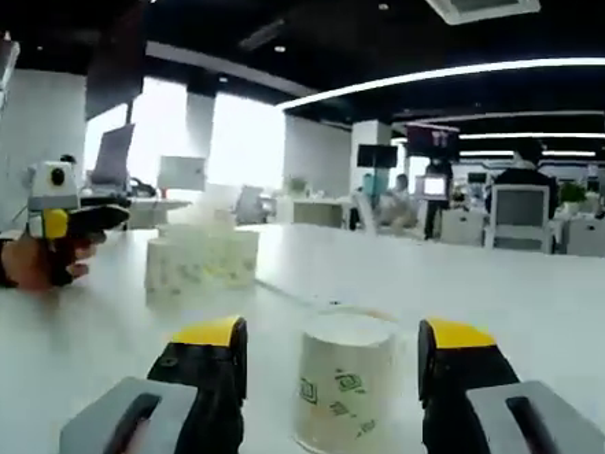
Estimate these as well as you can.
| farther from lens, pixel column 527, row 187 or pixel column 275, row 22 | pixel column 275, row 22 |
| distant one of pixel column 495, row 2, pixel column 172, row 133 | pixel column 172, row 133 |
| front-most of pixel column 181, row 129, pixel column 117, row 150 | pixel column 117, row 150 |
